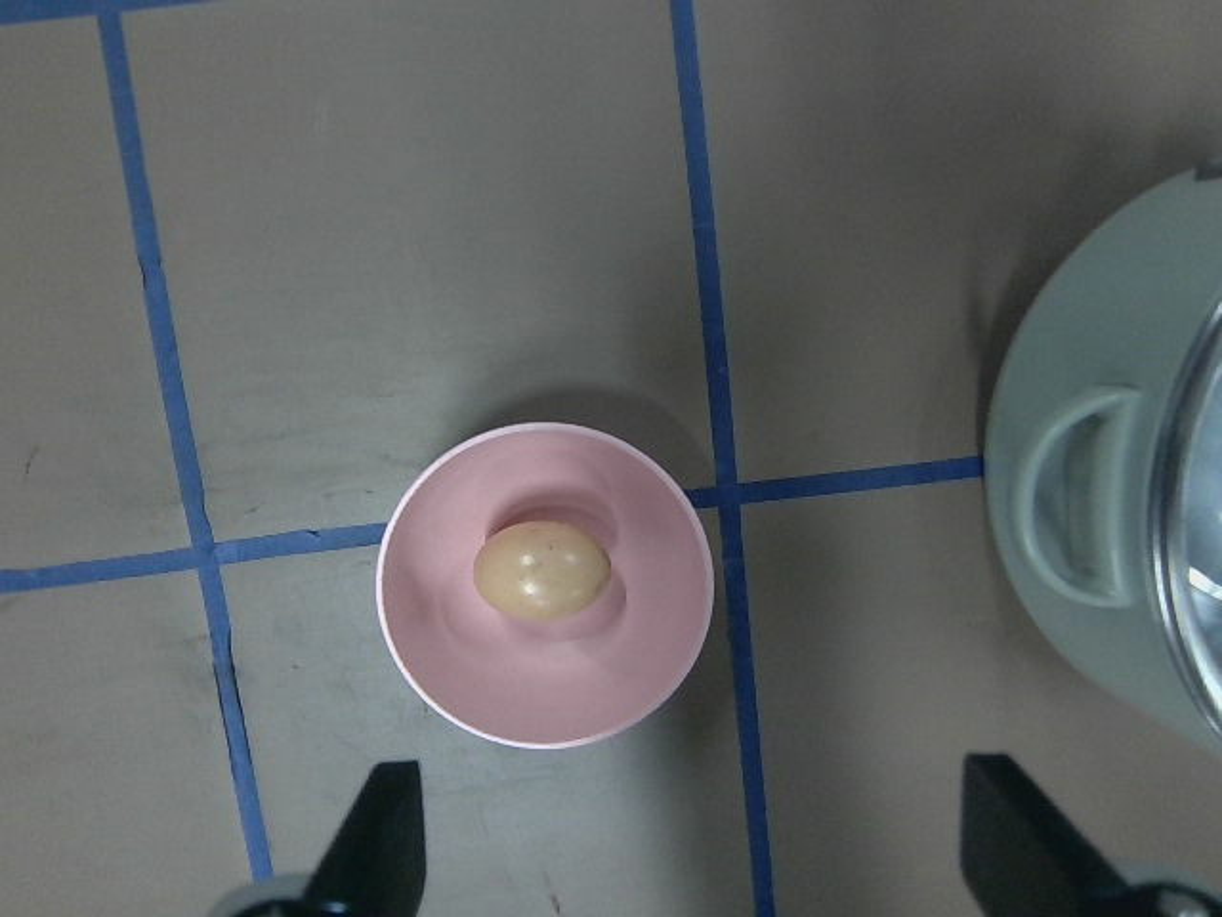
The span of the egg from edge to edge is 56 millimetres.
The distance from the camera to the egg is 360 millimetres.
